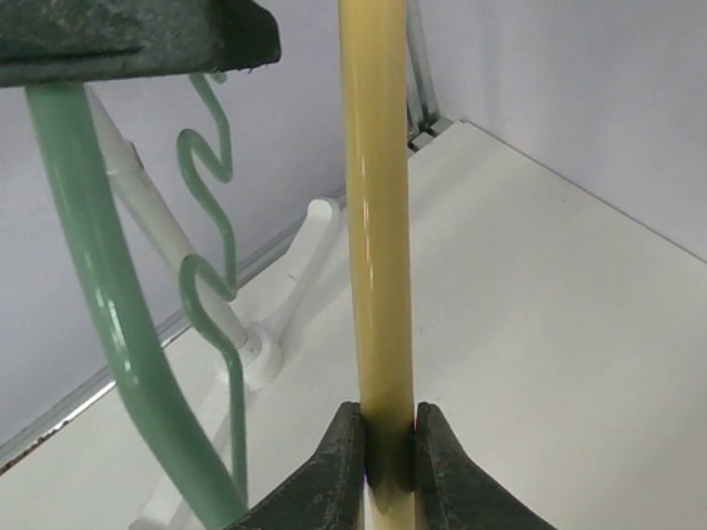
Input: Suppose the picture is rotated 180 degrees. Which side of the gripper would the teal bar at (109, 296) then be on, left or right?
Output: right
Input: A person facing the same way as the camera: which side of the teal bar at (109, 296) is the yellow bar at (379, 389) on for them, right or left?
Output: right
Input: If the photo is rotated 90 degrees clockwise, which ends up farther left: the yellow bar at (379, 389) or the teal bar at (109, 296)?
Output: the yellow bar
